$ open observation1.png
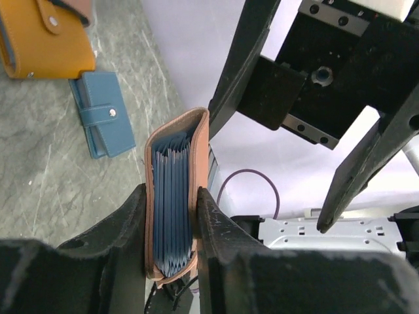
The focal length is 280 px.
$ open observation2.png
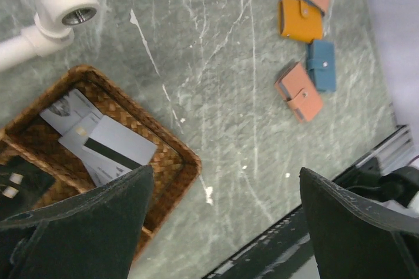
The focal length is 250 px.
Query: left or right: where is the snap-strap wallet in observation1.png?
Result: left
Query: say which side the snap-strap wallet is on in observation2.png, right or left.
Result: right
